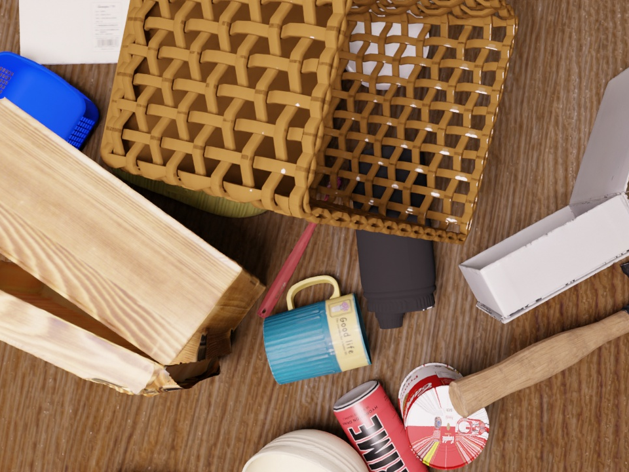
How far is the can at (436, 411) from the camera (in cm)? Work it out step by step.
Endpoints: (443, 363), (443, 469)
True size ≈ 11.8 cm
Size in the image = 469 − 363 = 106 px
Focal length ≈ 600 px
Distance from the camera = focal length × true size / size in the image = 600 × 11.8 / 106 = 66.8 cm
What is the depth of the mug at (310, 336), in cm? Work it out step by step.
Endpoints: (263, 339), (362, 318)
True size ≈ 11.6 cm
Size in the image = √((362 − 263)² + (339 − 318)²) = 101 px
Distance from the camera = focal length × true size / size in the image = 600 × 11.6 / 101 = 68.9 cm
